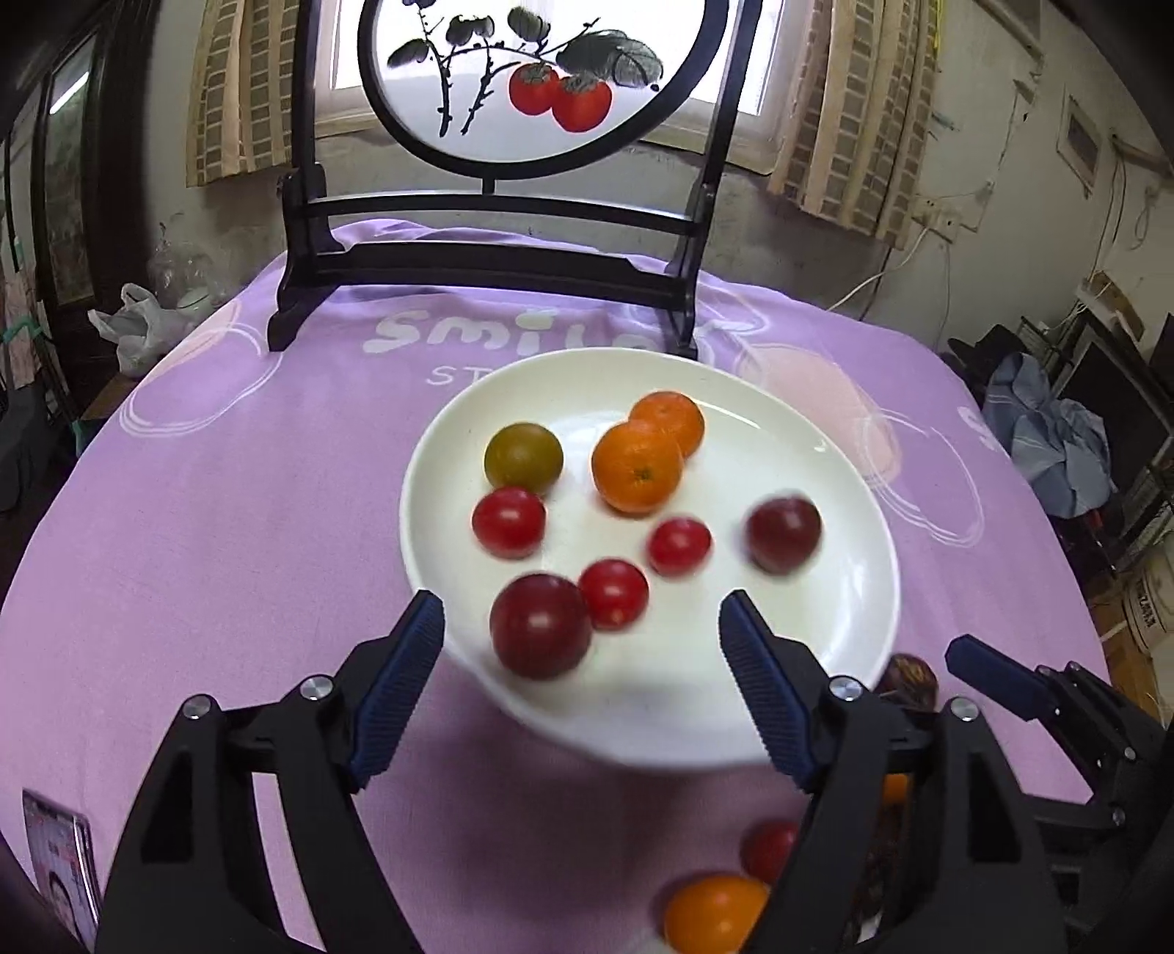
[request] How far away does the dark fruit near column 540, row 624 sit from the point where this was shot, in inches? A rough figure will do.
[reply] 6 inches
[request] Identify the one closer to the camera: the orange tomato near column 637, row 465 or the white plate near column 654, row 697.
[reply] the white plate
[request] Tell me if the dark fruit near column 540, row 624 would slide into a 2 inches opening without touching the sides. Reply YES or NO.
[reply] YES
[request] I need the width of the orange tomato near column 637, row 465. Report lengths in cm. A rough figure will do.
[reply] 4 centimeters
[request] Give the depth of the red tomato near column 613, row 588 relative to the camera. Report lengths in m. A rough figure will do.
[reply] 0.17 meters
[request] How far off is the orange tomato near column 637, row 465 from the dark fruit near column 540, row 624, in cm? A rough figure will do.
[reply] 9 centimeters
